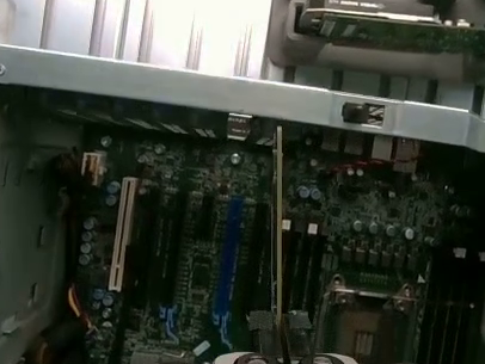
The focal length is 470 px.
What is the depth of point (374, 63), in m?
0.384
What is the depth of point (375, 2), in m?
0.307
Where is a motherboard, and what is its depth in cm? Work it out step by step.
Pixel: (178, 261)
Edges: (77, 260), (431, 262)
Size in pixels = √((431 - 77)² + (262 - 260)²) = 354 px
Physical size ≈ 27.7 cm
Distance from the camera = focal length · physical size / size in pixels = 470 · 27.7 / 354 = 36.8 cm
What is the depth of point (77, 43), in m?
0.373
